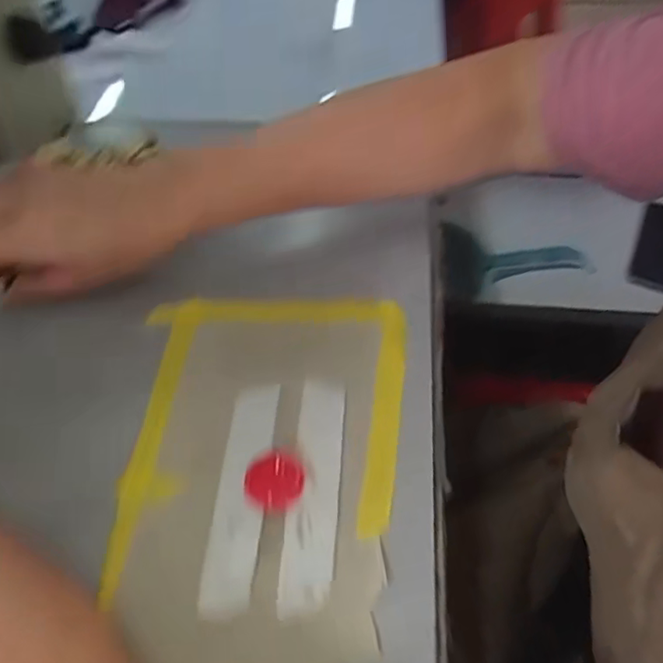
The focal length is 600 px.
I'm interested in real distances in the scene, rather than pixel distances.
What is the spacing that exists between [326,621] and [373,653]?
0.075 ft

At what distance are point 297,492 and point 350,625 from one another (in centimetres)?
6.3

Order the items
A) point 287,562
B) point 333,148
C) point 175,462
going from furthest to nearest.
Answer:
point 333,148 > point 175,462 > point 287,562

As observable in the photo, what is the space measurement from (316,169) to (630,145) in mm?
165

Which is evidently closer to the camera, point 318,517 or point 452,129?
point 318,517

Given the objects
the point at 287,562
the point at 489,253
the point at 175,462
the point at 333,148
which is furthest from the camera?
the point at 489,253

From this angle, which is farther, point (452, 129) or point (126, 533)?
point (452, 129)

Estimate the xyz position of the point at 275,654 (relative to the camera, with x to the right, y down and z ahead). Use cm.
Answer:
(-2.3, 13.4, 24.8)

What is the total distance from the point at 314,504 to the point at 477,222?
0.478 meters

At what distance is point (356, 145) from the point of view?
1.103 ft

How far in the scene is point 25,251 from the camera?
0.327m

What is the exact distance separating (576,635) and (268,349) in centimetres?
24.4

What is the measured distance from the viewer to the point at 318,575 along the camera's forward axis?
0.266m

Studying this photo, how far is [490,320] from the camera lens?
602 mm

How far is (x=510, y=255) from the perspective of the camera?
71.3 cm

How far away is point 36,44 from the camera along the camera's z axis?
1.474 feet

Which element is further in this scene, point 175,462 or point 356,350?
point 356,350

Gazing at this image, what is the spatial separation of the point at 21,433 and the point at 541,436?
1.350 feet

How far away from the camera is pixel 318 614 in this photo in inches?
10.13

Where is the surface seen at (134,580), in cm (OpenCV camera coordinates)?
(-8.6, 10.9, 26.1)

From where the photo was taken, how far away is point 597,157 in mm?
313

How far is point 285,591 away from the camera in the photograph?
26.2 cm

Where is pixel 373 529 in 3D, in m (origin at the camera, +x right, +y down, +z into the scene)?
(0.020, 0.092, 0.280)
